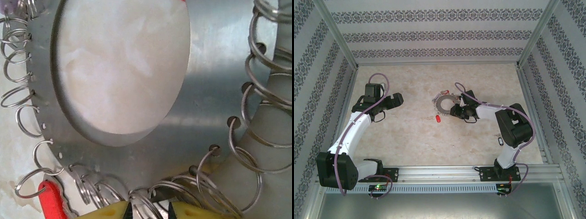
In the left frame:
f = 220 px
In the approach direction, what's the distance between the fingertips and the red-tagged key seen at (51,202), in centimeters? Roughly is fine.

About 4 centimeters.

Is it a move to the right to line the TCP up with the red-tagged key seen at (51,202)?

No.

